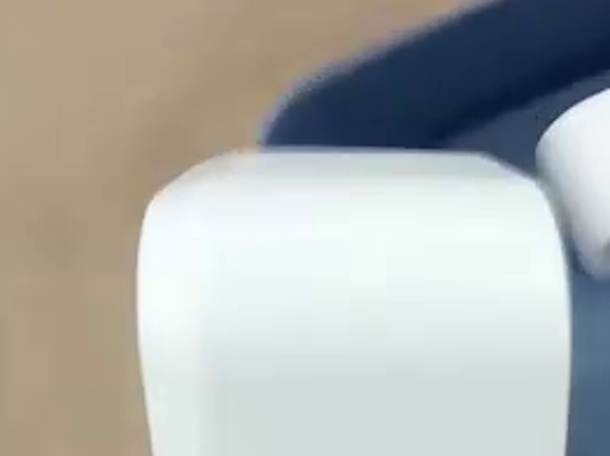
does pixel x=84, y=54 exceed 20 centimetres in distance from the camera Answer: Yes
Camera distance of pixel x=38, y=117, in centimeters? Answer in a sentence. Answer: From the viewpoint of this photo, pixel x=38, y=117 is 46.3 centimetres away.
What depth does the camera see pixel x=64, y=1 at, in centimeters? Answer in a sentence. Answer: The picture puts pixel x=64, y=1 at a depth of 48.5 centimetres.
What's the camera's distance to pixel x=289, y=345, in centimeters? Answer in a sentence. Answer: The depth of pixel x=289, y=345 is 8.3 centimetres.
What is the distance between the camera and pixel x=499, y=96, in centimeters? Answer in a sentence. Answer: Pixel x=499, y=96 has a depth from the camera of 35.0 centimetres.
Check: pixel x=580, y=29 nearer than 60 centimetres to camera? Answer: Yes
